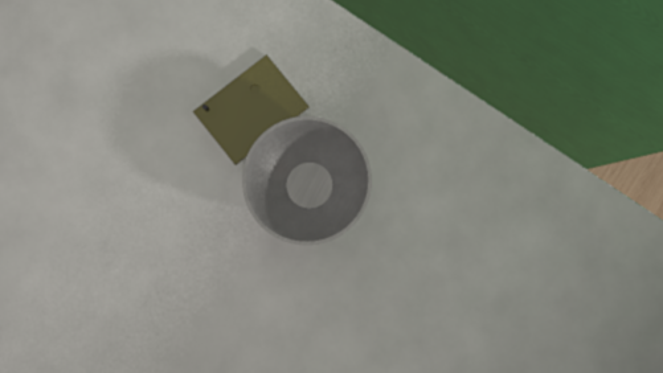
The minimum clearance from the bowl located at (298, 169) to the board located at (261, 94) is 1.1 inches.
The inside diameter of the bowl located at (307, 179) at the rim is 5.3 inches.
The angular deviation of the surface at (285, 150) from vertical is 37 degrees.
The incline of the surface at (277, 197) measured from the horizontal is 49 degrees.
